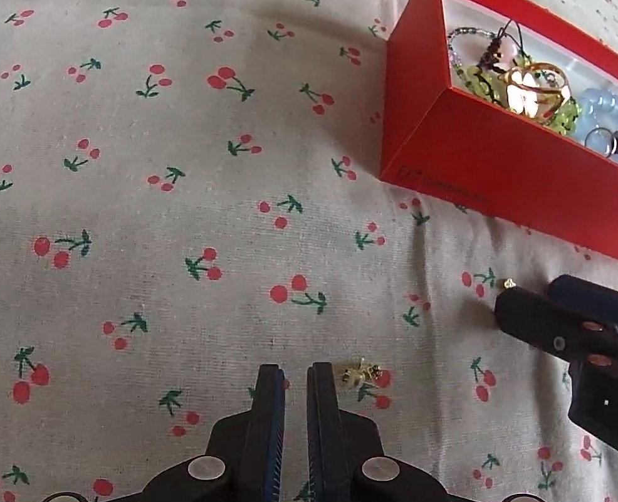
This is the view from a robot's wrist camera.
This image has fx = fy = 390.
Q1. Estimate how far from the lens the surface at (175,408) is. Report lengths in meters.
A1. 0.130 meters

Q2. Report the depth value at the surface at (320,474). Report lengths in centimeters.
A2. 7.8 centimeters

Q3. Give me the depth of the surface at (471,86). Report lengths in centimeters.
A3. 16.5 centimeters

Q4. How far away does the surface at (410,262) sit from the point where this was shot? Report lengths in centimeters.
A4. 17.1 centimeters

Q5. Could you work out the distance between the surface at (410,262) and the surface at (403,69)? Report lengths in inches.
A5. 3.2 inches

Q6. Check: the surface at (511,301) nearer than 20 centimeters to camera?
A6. yes

